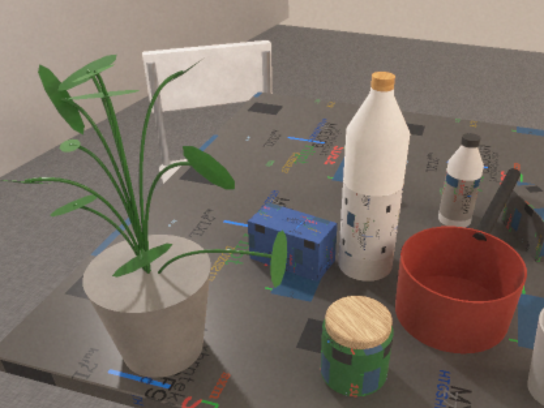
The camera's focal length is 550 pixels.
1. Distance, the box near <542, 223> to the bottle near <373, 183>?
31.3 cm.
2. How far are the point at <326, 361> and the pot near <461, 276> from each other?
30.7 cm.
3. how far away is the pot near <461, 276> from the camera in this shot
84.5 cm.
4. Find the real distance, not the image one, between the point at <484, 271> and the point at <427, 247>.
9.7 cm.
5. Say the depth of the box near <542, 223>.
85.7 cm.
6. Along the viewing direction, how far away is the bottle near <373, 183>?
76.1 cm.
7. Please report the distance between the lens and the point at <326, 361>.
65.8 cm.
8. Are the camera and the point at <427, 247> separated by more than 38 cm? Answer yes or no.
Yes.
